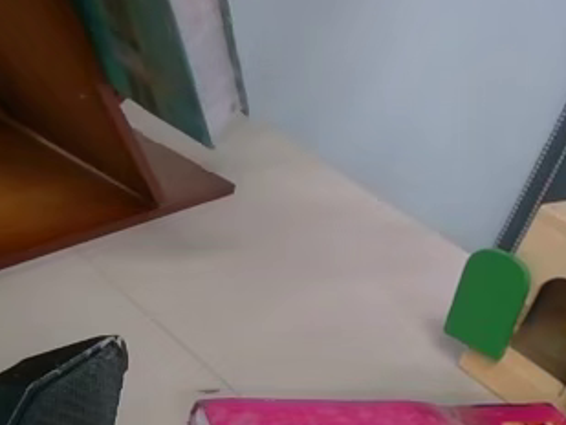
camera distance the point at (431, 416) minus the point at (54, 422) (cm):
29.5
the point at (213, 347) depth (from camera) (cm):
41.3
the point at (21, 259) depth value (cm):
42.4
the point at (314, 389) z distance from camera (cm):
40.8
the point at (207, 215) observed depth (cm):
56.4
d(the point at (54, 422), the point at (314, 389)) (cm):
34.3
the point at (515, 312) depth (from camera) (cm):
44.7
